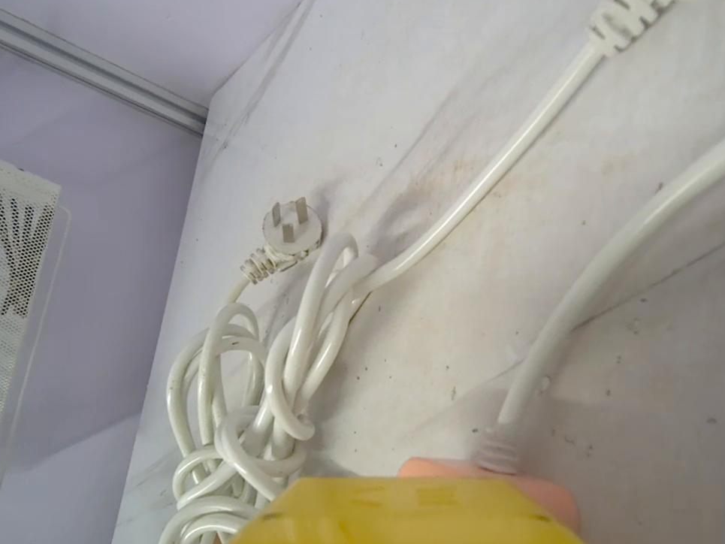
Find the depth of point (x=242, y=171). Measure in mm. About 510 mm from the camera.
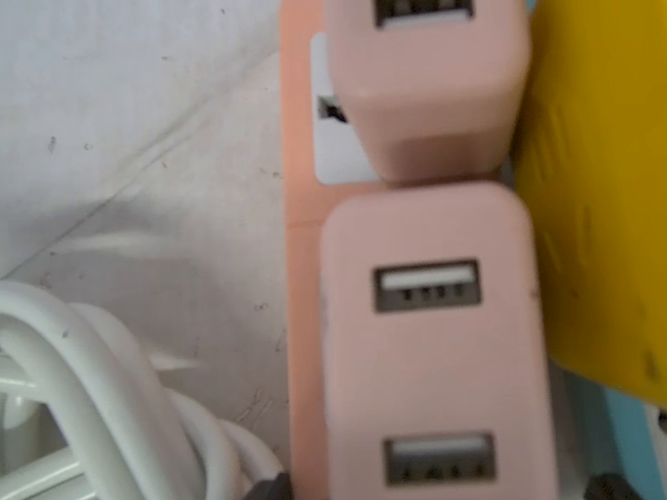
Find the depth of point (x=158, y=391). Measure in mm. About 124 mm from the camera.
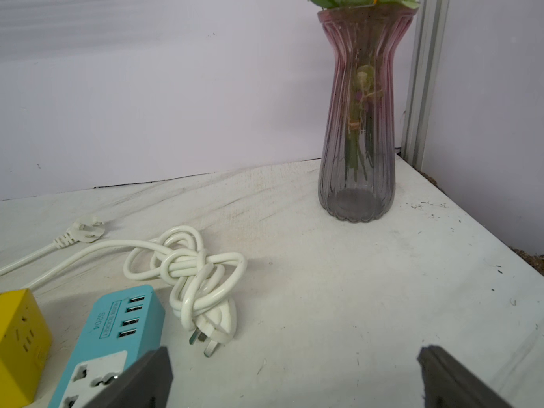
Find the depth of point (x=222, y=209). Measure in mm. About 407 mm from the camera.
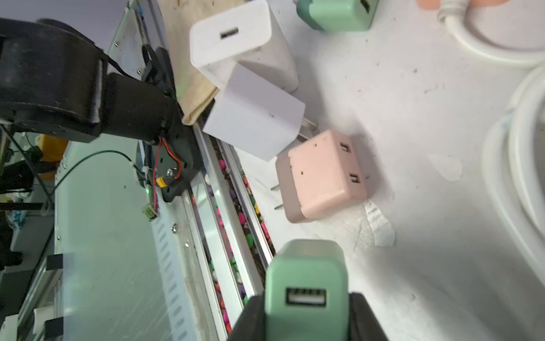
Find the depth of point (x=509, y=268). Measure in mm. About 104 mm from the camera.
